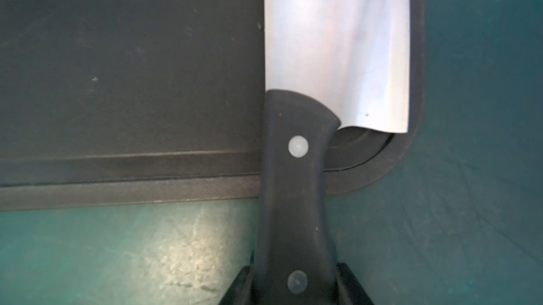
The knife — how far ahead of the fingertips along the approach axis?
1.7 in
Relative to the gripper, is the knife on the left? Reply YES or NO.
NO
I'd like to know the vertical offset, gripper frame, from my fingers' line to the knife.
up: 3.8 in
